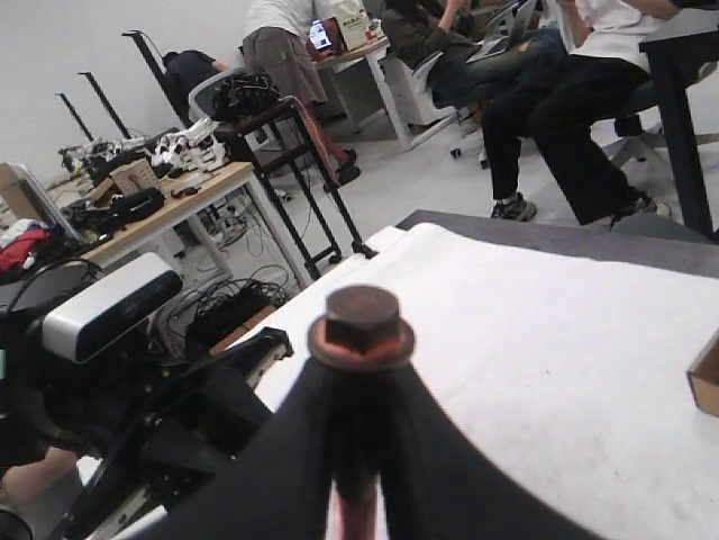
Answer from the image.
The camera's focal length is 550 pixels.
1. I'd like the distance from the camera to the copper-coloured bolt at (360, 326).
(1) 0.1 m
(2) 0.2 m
(1)
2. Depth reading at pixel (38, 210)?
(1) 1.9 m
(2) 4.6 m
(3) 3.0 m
(1)
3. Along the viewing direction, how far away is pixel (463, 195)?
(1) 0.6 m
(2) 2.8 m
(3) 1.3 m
(2)
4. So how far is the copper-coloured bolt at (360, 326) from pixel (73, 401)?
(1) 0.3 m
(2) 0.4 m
(1)
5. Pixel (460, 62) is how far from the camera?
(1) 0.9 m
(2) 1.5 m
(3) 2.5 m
(3)
